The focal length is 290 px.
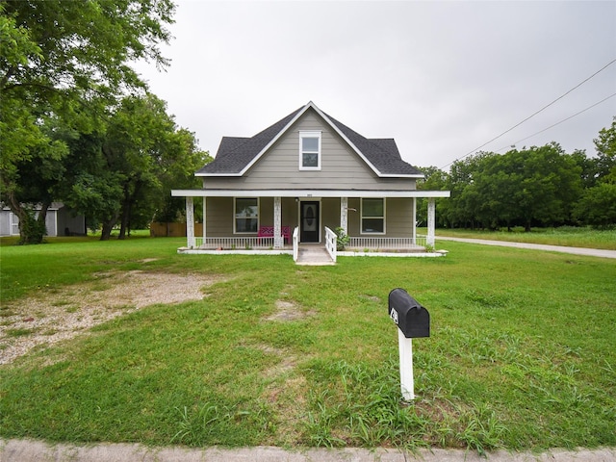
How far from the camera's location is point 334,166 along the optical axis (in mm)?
13391

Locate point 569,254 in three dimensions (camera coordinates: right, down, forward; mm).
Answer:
(11786, 1064, 12969)

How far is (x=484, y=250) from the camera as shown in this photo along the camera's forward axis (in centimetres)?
1448

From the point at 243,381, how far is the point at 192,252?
10.1 meters

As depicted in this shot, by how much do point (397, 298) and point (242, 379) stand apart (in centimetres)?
166

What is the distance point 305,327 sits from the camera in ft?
13.4

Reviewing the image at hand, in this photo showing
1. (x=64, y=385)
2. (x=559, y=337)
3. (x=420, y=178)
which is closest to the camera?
(x=64, y=385)

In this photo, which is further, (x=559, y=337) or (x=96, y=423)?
(x=559, y=337)

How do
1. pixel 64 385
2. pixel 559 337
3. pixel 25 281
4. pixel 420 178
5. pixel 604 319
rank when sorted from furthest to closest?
1. pixel 420 178
2. pixel 25 281
3. pixel 604 319
4. pixel 559 337
5. pixel 64 385

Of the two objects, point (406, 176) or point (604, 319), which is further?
point (406, 176)

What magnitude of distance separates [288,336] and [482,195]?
1812 inches

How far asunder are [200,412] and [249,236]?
11513 millimetres

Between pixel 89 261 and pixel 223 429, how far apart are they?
1112 centimetres

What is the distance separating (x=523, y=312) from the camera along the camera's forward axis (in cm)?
480

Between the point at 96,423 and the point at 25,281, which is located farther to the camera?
the point at 25,281

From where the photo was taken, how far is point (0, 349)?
3.51 meters

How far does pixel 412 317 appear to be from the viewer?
2.21 metres

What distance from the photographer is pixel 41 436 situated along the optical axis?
212cm

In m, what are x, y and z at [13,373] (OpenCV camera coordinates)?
(-3.00, 1.46, 2.94)

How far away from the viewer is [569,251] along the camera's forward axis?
14.4 m

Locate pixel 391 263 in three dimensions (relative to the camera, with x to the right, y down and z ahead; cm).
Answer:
(285, 110, 984)

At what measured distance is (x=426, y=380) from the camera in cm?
274

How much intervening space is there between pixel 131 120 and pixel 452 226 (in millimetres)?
58989
